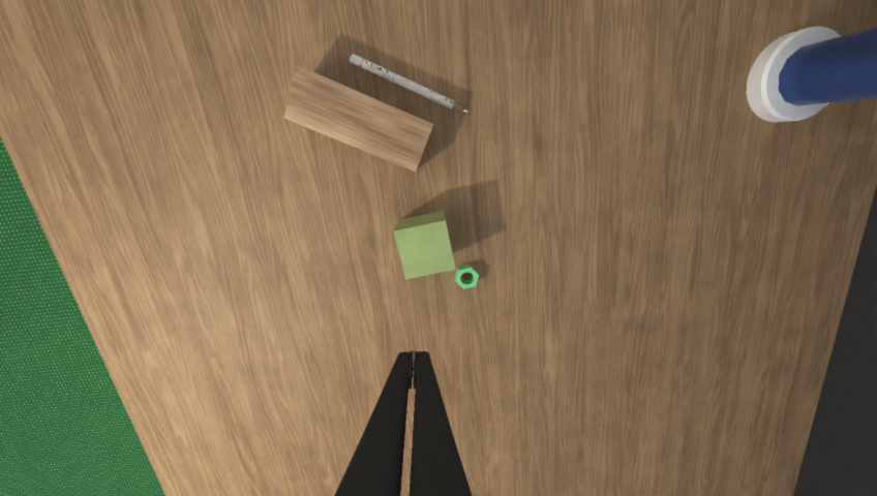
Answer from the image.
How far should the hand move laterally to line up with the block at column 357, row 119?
Estimate: 6.1 centimetres to the left.

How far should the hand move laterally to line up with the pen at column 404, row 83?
Estimate: 1.5 centimetres to the left.

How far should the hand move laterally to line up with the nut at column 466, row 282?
Estimate: 5.6 centimetres to the right.

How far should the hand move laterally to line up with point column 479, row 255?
Estimate: 7.1 centimetres to the right.

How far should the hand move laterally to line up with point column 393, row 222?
Estimate: 3.4 centimetres to the left.

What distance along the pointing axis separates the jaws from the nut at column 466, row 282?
23.1 centimetres along the approach axis.

